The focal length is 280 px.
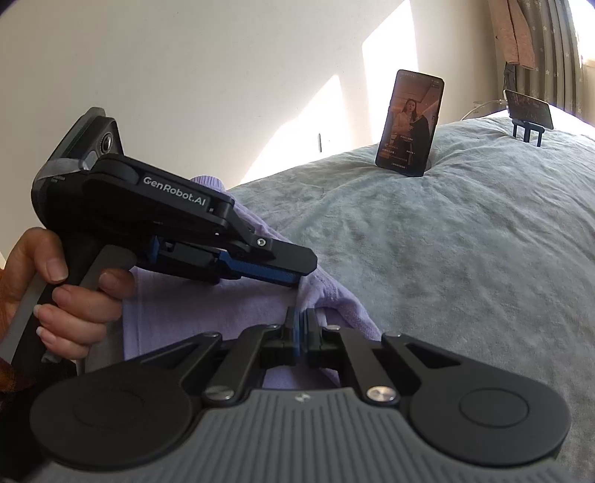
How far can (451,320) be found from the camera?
17.2 cm

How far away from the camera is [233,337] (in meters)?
0.16

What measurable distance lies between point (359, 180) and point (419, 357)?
29.9 cm

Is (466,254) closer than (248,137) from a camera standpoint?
Yes

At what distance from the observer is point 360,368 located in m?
0.07

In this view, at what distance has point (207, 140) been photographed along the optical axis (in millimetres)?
876

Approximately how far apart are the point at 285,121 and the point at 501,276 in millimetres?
969

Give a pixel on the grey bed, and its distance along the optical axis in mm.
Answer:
(446, 241), 236 mm

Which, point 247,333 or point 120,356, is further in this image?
point 120,356

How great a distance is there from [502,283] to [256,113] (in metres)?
0.95

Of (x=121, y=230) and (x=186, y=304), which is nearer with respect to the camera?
(x=121, y=230)

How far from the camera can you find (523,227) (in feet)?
0.76

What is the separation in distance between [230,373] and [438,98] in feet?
1.40

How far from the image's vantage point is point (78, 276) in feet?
0.42

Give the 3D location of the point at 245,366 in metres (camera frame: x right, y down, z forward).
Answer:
(-0.015, 0.032, 0.068)

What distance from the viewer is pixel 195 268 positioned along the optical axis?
192 mm

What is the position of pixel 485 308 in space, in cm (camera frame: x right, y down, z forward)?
(14.0, 4.7, 17.1)

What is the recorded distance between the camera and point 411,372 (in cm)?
6.3
